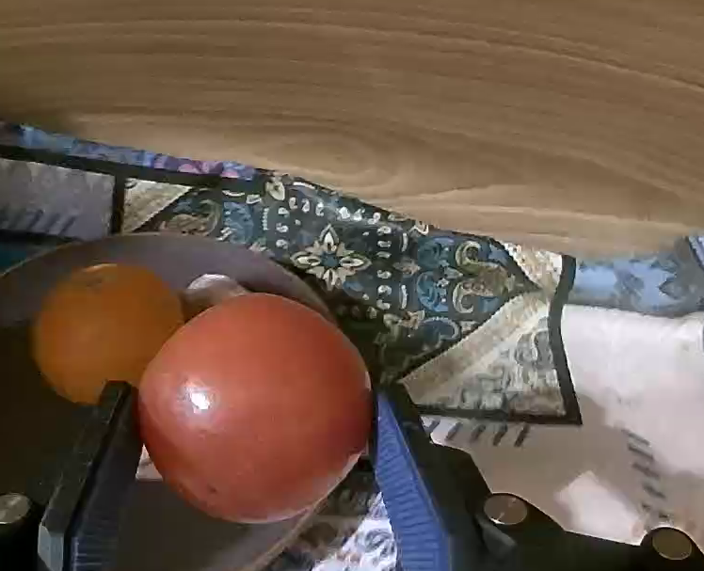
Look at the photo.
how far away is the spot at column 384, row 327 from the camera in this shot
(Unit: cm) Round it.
Around 29 cm
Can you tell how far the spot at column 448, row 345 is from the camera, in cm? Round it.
Around 28 cm
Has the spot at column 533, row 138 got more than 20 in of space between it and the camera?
No
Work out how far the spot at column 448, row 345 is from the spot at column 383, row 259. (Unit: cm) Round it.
Around 5 cm
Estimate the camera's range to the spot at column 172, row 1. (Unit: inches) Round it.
Around 10 in
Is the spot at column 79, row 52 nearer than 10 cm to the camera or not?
No
